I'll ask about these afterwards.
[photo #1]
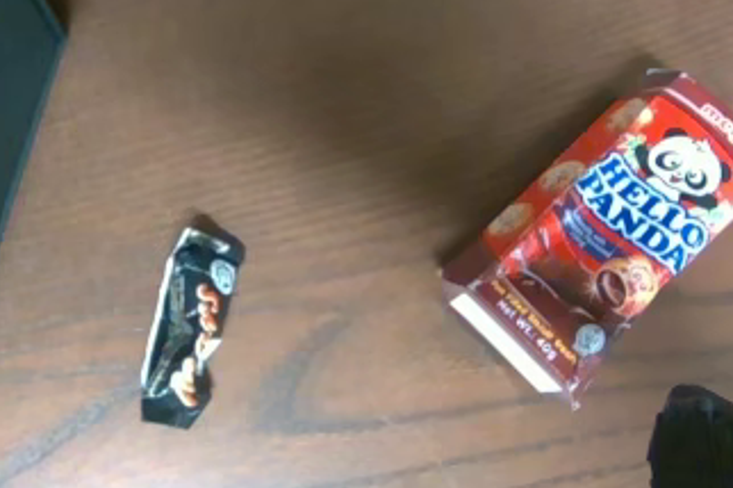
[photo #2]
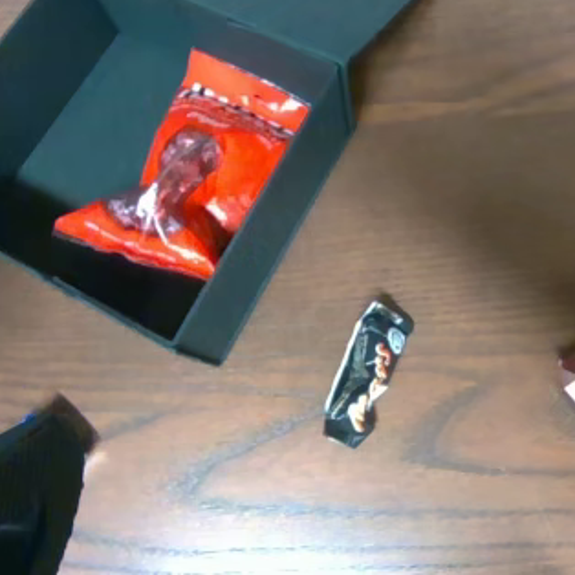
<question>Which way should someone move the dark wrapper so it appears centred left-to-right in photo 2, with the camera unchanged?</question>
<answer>Left.</answer>
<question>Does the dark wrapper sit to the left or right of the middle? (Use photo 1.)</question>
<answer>Left.</answer>
